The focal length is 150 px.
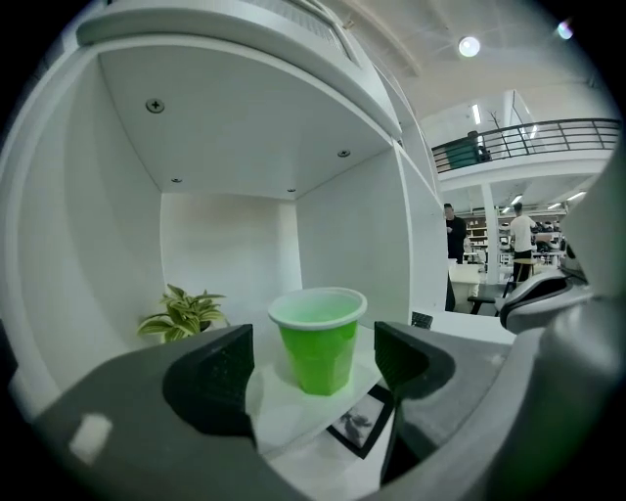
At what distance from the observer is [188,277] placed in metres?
0.24

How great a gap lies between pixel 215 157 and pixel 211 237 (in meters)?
0.19

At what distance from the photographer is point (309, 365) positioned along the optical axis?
83mm

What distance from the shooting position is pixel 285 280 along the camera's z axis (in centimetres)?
35.9

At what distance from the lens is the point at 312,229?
0.877ft

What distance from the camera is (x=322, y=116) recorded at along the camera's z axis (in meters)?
0.10

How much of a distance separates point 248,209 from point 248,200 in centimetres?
2.3

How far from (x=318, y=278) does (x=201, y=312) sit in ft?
0.62

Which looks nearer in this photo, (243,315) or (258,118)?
(258,118)

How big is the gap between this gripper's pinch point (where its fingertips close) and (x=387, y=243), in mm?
110

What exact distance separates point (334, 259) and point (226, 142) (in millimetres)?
204

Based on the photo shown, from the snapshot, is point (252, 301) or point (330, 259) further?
point (252, 301)

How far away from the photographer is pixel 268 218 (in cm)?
33.4

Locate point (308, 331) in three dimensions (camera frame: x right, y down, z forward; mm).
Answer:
(-3, 43, 74)

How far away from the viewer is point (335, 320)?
75 millimetres

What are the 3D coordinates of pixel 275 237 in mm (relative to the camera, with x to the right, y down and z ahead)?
(-94, -34, 344)

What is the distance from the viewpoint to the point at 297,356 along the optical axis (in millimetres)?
84

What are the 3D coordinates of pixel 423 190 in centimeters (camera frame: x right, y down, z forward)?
(27.0, -15.3, 30.4)

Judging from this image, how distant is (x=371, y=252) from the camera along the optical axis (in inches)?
6.95

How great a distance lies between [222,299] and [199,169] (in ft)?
0.82

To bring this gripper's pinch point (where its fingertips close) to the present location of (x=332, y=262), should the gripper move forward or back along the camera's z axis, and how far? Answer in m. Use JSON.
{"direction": "forward", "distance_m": 0.125}

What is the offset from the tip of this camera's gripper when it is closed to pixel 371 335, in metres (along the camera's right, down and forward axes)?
(0.064, 0.053, 0.057)

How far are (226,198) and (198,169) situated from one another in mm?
151

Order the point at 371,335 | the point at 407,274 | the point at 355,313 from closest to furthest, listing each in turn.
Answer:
the point at 355,313, the point at 407,274, the point at 371,335

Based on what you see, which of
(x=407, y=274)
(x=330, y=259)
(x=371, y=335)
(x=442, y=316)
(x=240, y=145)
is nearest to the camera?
(x=240, y=145)

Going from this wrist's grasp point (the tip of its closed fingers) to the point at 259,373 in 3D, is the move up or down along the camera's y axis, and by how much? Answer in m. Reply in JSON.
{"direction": "down", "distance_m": 0.068}
